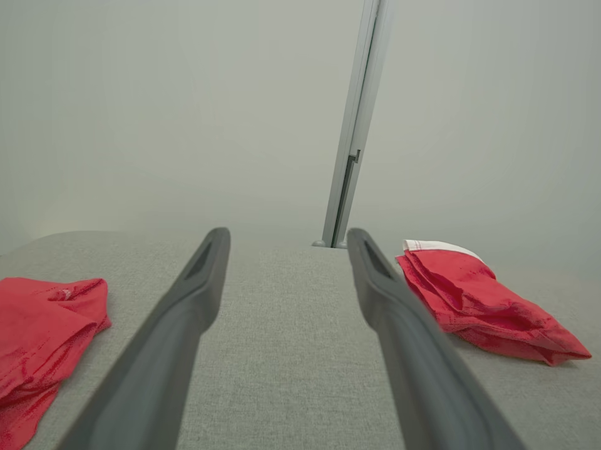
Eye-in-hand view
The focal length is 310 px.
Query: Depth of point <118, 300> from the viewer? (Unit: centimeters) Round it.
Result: 33 centimeters.
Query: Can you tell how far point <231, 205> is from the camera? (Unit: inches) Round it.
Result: 32 inches.
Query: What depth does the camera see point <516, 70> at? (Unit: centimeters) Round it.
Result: 73 centimeters.
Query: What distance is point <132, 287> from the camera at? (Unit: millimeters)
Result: 358 millimeters.
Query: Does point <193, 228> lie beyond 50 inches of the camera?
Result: No.
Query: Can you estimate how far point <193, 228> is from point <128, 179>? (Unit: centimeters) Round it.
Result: 20 centimeters.
